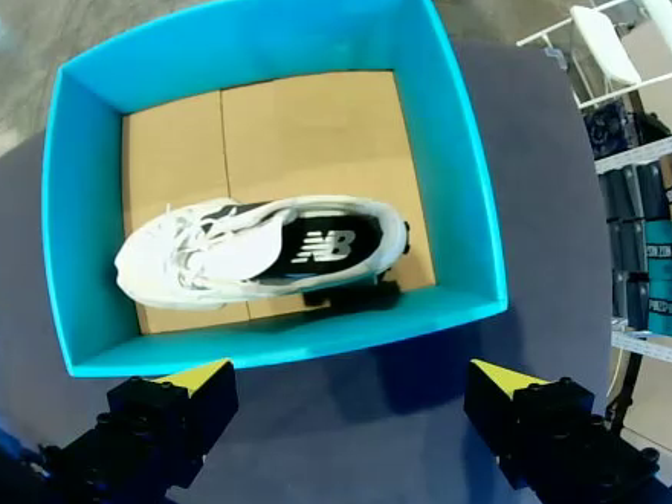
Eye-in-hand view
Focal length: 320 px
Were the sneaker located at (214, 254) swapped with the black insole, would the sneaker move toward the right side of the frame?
yes
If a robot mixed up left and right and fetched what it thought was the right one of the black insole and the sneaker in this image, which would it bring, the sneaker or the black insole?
the sneaker
